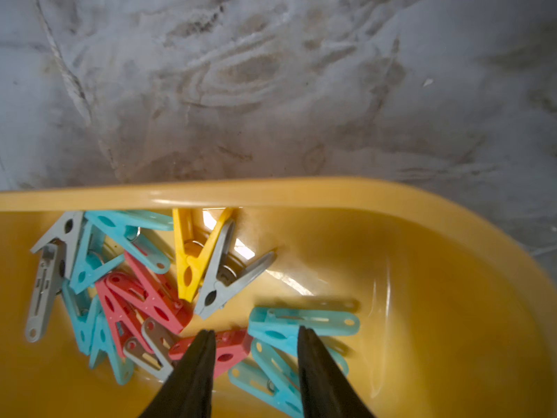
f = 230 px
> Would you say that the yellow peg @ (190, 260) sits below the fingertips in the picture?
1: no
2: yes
1
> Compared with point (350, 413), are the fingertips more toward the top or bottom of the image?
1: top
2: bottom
1
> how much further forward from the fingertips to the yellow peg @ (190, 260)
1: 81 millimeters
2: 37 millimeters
2
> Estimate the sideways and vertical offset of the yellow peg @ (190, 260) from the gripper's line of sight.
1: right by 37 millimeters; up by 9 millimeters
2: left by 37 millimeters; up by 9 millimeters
2
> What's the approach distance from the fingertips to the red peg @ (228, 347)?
24 millimeters
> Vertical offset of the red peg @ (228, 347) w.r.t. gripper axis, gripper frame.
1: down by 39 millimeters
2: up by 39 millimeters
1
